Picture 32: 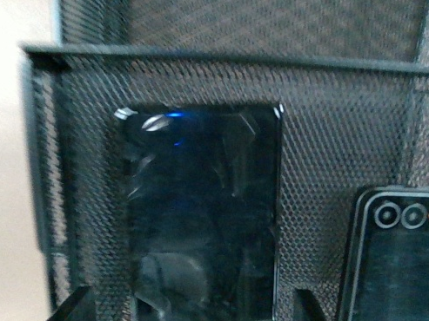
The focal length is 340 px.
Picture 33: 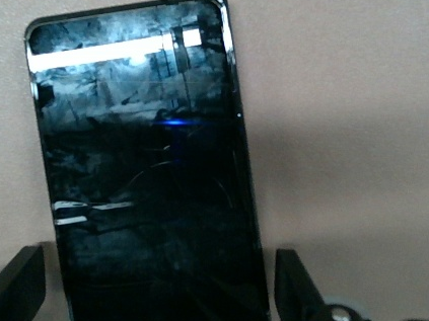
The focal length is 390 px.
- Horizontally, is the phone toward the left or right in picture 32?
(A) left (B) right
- B
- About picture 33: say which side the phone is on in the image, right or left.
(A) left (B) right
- A
